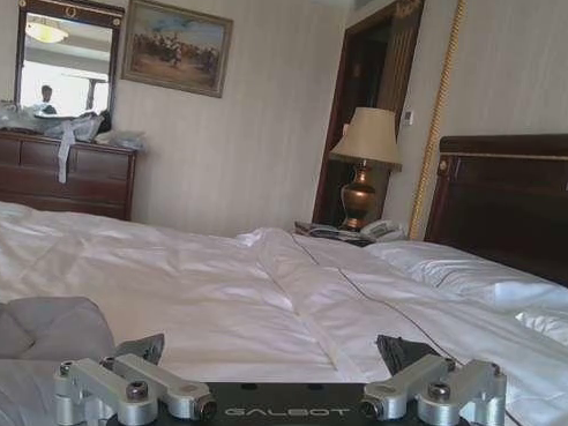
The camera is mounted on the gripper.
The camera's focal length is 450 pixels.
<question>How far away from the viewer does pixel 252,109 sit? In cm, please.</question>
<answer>about 384.3 centimeters</answer>
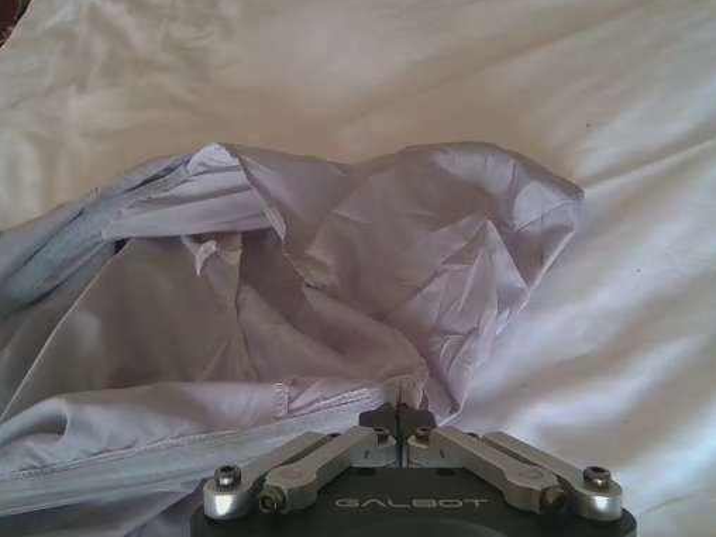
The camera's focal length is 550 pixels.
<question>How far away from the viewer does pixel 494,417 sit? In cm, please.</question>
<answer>about 29.6 centimeters</answer>
